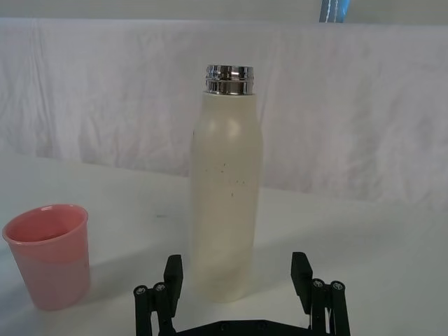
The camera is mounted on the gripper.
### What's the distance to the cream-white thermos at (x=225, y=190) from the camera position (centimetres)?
I'd estimate 22.4 centimetres.

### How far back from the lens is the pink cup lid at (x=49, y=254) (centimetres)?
Its depth is about 23.3 centimetres.

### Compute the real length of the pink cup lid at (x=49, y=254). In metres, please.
Probably 0.100 metres.

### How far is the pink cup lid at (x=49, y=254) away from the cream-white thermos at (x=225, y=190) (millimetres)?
Looks like 161 millimetres.

